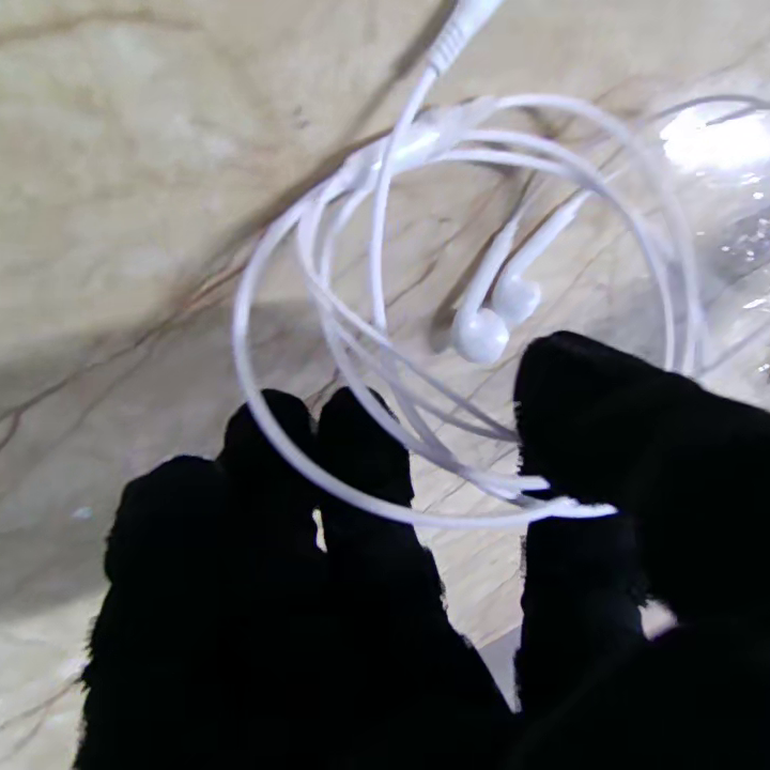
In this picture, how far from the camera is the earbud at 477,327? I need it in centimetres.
Estimated at 16.9 cm.
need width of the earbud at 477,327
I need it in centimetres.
Looks like 1.8 cm.
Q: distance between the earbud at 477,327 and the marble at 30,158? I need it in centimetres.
Straight line: 11.2 cm.
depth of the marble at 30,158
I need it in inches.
I'd estimate 3.4 in.
